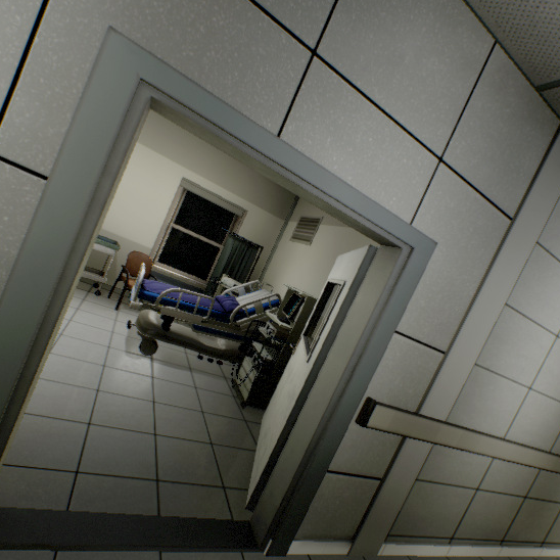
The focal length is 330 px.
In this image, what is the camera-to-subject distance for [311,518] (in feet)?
6.90

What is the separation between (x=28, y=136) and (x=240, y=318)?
10.8ft

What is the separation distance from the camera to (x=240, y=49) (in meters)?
1.40

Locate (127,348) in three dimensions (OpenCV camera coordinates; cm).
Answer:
(-186, 85, 395)

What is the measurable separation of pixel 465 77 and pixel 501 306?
4.89ft

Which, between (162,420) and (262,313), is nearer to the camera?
(162,420)

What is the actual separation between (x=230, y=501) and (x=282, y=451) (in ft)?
1.84

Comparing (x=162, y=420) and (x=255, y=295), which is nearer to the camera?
(x=162, y=420)

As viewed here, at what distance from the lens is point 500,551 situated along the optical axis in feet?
10.2

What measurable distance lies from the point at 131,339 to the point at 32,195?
3.39 m

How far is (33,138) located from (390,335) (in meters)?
1.95

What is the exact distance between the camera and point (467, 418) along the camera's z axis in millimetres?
2492

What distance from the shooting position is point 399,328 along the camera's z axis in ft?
6.71

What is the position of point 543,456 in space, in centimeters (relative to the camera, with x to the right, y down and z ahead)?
(243, 163, 296)

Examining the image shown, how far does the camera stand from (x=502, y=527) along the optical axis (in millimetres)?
3056

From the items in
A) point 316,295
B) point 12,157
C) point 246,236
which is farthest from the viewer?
point 246,236

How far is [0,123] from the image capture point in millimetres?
1158

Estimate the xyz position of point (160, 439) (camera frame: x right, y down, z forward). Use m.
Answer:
(-0.96, 1.30, 2.60)

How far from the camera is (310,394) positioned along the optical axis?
2.12 metres

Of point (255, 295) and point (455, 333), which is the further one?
point (255, 295)

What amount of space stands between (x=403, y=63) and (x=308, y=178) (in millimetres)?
778

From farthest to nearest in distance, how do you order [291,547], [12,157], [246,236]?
[246,236] > [291,547] > [12,157]

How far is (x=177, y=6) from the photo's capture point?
1.29 m
